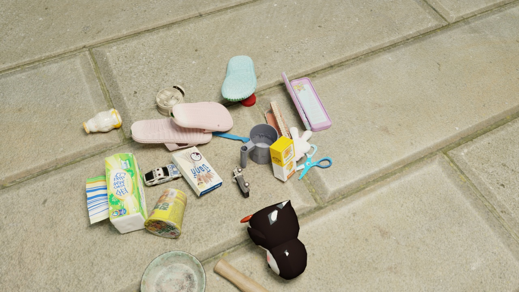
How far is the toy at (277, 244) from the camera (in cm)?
93.7
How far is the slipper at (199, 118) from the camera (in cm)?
112.5
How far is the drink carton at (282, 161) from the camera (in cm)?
106.7
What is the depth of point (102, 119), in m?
1.110
